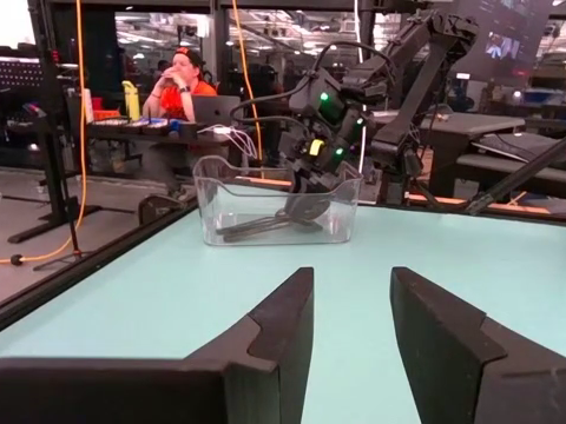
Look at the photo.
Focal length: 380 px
<question>Say the depth of the spot at (x=501, y=77).
a) 241 cm b) 1046 cm c) 115 cm d) 502 cm</question>
<answer>c</answer>
<question>How far apart are the spot at (x=298, y=25) and the spot at (x=144, y=337) in real space, point to point?
a) 196 cm b) 58 cm c) 359 cm d) 107 cm</question>
<answer>c</answer>
<question>From where this photo was taken, how far away is the spot at (x=28, y=210)?
a) 227 cm b) 330 cm</question>
<answer>b</answer>
<question>The spot at (x=467, y=280) or the spot at (x=139, y=136), farther from camera?
a) the spot at (x=139, y=136) b) the spot at (x=467, y=280)</question>
<answer>a</answer>
<question>Find how much deeper the spot at (x=298, y=25) is than the spot at (x=144, y=337) in this image.
a) 308 cm b) 146 cm</question>
<answer>a</answer>
<question>What is the Euclidean distance between the spot at (x=467, y=280) and the spot at (x=37, y=257)?
a) 272 cm b) 582 cm</question>
<answer>a</answer>
<question>Report the depth value at the spot at (x=37, y=257).
a) 121 cm b) 58 cm c) 253 cm d) 531 cm</question>
<answer>c</answer>
